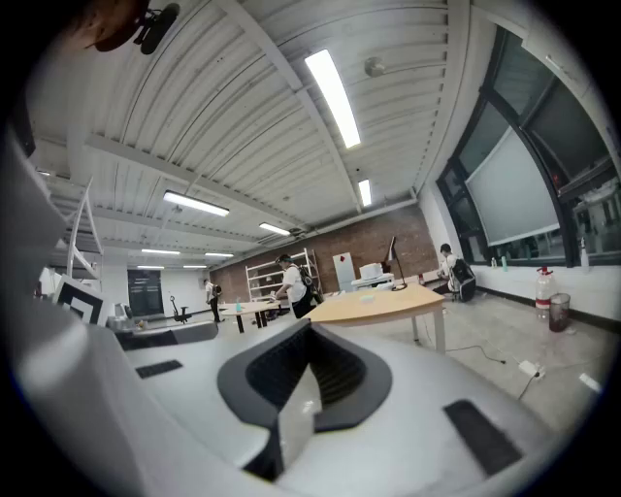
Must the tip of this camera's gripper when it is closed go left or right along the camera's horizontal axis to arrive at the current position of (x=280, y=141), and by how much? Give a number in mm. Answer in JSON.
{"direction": "left", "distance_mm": 388}

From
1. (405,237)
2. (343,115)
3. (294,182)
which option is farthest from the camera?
(405,237)

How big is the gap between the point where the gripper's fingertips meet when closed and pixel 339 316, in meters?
0.99

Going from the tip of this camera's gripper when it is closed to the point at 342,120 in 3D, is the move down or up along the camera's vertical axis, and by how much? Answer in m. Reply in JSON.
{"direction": "up", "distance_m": 1.425}

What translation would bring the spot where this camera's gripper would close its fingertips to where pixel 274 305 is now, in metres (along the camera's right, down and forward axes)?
(-0.543, 0.878, 2.089)

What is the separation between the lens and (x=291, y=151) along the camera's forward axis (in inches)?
79.85

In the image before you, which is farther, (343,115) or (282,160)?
(282,160)

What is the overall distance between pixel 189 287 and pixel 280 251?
431.3 centimetres

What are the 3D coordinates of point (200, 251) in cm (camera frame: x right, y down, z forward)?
(-430.2, 21.4, 504.5)

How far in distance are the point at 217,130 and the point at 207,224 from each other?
295.7cm

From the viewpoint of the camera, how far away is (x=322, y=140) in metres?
1.90

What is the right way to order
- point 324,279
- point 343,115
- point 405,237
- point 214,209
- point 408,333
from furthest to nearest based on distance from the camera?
point 324,279 → point 405,237 → point 214,209 → point 408,333 → point 343,115

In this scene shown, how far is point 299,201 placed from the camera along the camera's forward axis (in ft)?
11.82

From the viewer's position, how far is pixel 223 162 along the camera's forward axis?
1.89 meters

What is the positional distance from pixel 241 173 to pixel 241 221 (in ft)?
6.49

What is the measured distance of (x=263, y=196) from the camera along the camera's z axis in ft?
10.06

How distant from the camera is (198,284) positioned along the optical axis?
5.50 meters

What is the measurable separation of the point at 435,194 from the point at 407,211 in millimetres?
1284

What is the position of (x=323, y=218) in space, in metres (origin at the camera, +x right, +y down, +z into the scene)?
(0.521, -0.980, 5.121)

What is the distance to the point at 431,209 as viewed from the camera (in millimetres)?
3246

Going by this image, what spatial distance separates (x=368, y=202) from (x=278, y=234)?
133.65 inches

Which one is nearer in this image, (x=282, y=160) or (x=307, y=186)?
(x=282, y=160)

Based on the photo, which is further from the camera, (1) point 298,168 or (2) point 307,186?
(2) point 307,186

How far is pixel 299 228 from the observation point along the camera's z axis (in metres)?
5.31

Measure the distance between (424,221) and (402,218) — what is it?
734 millimetres

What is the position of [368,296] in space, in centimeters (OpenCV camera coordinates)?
(49.6, 41.8, 114.0)

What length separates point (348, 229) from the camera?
4.96 meters
